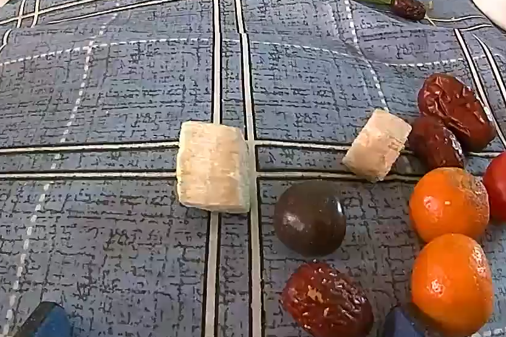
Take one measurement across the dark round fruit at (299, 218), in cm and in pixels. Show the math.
Real size ~ 2.4 cm
Opposite edges: (274, 218), (345, 218)
Apparent size = 345 - 274 = 71 px
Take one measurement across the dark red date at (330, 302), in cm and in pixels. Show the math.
Real size ~ 2.0 cm
Opposite edges: (307, 331), (351, 278)
Apparent size = sqrt((351 - 307)**2 + (331 - 278)**2) = 69 px
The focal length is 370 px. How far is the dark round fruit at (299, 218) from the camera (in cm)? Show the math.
Depth = focal length * real size / apparent size = 370 * 2.4 / 71 = 12.5 cm
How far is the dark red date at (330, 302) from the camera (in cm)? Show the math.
Depth = focal length * real size / apparent size = 370 * 2.0 / 69 = 10.7 cm
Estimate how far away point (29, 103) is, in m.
0.179
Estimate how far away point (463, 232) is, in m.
0.111
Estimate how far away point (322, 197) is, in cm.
12.1
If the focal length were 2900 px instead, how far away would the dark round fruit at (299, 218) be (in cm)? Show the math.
Depth = focal length * real size / apparent size = 2900 * 2.4 / 71 = 98.0 cm
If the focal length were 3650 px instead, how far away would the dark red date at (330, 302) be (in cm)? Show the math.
Depth = focal length * real size / apparent size = 3650 * 2.0 / 69 = 105.8 cm
